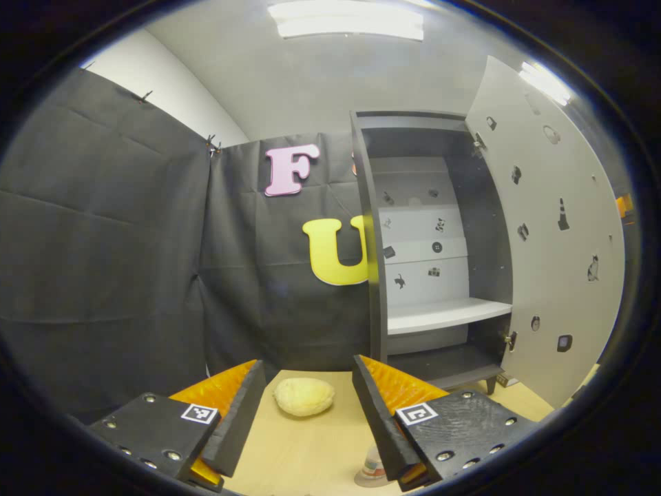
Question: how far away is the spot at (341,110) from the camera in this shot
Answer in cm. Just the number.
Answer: 206.5

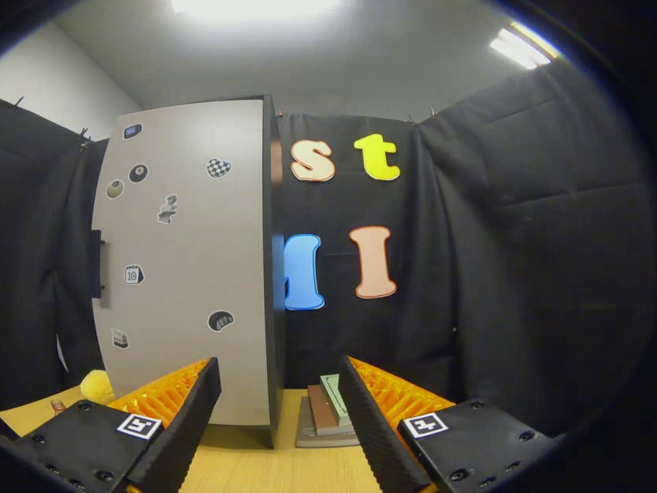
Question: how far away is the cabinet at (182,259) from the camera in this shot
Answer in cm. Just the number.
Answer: 33.1

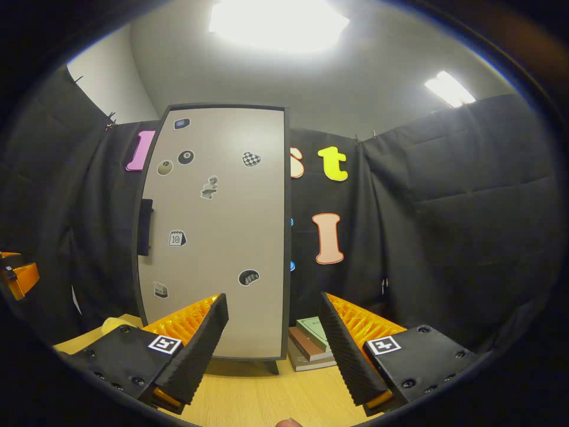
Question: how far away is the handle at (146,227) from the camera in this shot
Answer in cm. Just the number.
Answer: 34.3

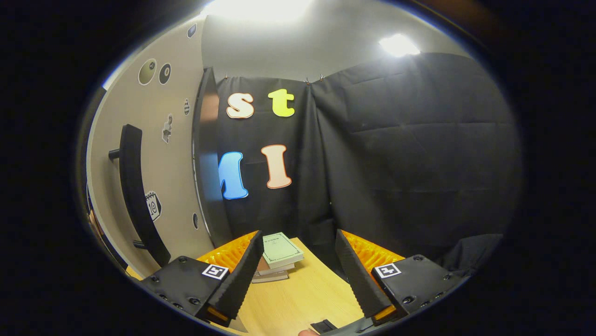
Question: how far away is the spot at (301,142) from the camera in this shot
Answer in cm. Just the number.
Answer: 96.6

